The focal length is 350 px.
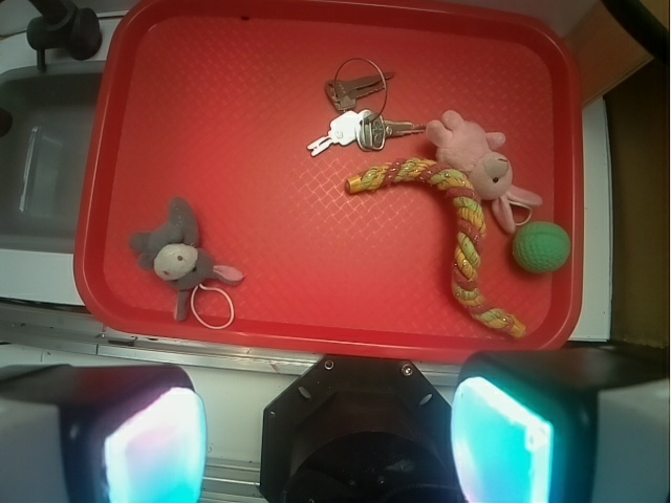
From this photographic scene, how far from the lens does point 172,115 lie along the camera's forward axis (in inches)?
11.79

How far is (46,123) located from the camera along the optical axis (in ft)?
0.999

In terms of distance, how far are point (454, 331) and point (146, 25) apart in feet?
1.277

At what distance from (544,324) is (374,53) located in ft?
0.897

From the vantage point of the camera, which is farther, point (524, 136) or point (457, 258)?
point (524, 136)

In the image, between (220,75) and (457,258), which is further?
(220,75)

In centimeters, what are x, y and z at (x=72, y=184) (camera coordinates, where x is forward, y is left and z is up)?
(30.0, 22.3, 6.5)

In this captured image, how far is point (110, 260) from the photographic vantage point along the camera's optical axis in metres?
0.291

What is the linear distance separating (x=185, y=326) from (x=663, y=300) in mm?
378

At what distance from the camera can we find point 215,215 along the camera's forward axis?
0.291m

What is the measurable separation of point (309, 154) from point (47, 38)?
0.266 m

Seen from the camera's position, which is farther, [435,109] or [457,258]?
[435,109]

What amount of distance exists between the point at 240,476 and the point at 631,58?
17.57 inches

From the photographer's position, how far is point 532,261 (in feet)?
0.843

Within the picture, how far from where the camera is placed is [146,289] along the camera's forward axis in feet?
0.946

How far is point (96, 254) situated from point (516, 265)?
1.161 ft

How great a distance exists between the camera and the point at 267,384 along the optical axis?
0.924 ft

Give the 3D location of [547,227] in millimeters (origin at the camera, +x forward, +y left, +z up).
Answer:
(254, -173, 22)

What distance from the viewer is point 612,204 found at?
0.945 feet

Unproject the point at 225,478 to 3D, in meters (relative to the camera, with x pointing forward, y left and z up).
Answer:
(0.276, 0.077, -0.184)

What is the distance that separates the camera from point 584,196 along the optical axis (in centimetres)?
29.0
